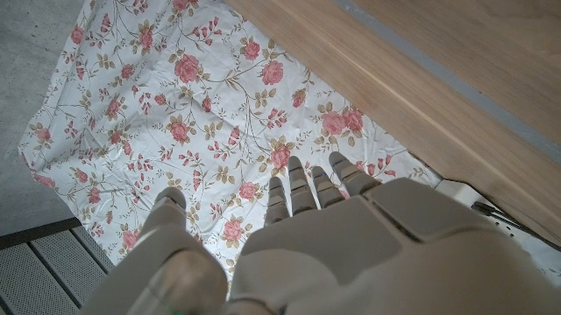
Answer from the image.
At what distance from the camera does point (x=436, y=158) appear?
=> 398 millimeters
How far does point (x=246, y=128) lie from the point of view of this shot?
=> 553 millimeters
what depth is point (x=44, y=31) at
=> 701 millimeters
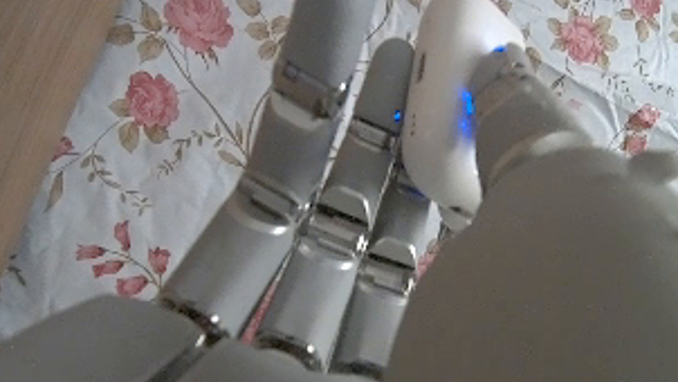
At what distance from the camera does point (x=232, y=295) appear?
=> 100 millimeters
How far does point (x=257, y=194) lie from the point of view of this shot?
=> 111 millimeters
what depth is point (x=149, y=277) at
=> 494 millimeters
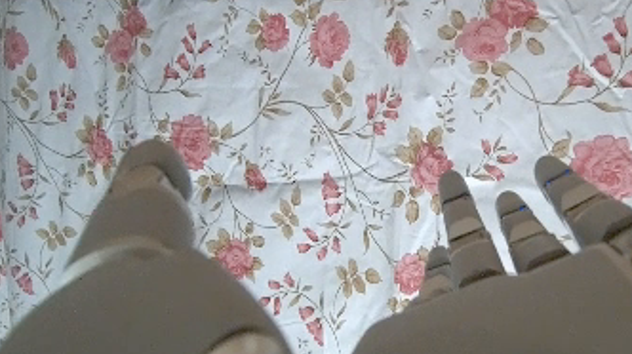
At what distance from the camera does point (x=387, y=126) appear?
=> 539 millimeters
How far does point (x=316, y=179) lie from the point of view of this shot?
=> 609 millimeters
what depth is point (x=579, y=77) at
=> 419 millimeters
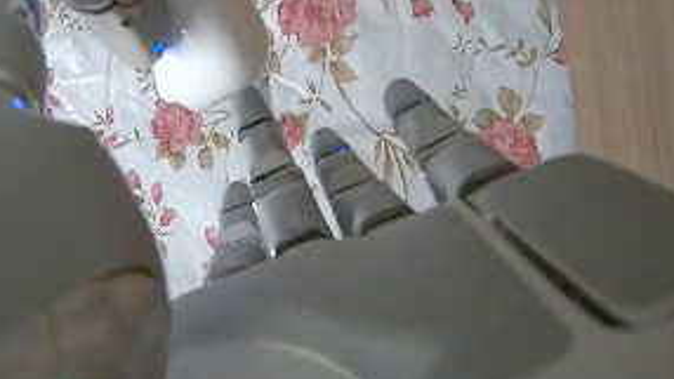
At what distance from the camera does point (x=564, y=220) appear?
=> 79 millimeters
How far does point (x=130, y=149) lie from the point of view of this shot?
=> 525 millimeters
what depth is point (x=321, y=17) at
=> 508 millimeters
